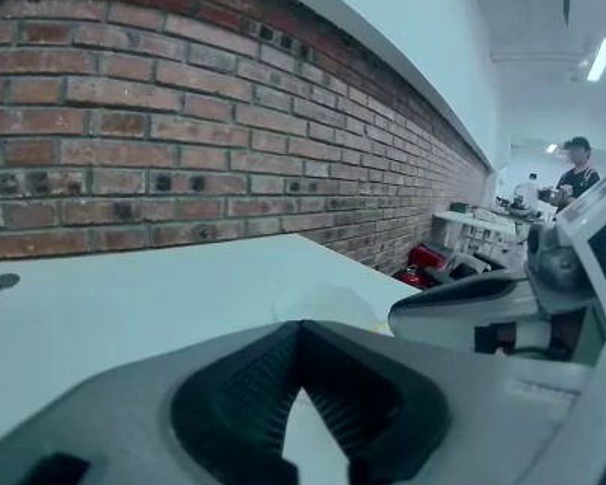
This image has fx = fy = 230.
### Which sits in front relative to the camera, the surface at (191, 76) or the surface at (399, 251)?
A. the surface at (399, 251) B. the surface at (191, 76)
B. the surface at (191, 76)

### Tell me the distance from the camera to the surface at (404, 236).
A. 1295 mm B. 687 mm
A. 1295 mm

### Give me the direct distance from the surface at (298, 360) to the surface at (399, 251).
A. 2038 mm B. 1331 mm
B. 1331 mm

